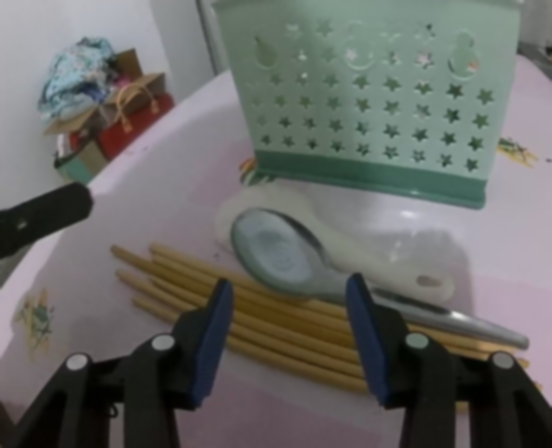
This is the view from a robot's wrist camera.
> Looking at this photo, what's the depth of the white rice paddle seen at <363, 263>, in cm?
16.5 centimetres
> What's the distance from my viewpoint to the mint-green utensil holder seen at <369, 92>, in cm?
15.5 centimetres
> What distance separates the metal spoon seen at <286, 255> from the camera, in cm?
16.7 centimetres
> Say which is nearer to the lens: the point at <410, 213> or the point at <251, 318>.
the point at <251, 318>
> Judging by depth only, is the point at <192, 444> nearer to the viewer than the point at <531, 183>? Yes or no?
yes
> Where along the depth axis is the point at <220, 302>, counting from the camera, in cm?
10.4 centimetres
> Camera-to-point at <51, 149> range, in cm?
114.4 centimetres
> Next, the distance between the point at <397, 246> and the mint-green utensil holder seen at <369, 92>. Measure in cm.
9.3 centimetres
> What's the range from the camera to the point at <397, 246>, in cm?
17.2 centimetres
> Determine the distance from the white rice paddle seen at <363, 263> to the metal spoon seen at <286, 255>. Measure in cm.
4.4 centimetres
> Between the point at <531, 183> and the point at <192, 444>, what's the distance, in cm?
28.9 centimetres
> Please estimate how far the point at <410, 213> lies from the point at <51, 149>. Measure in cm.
156.5 centimetres
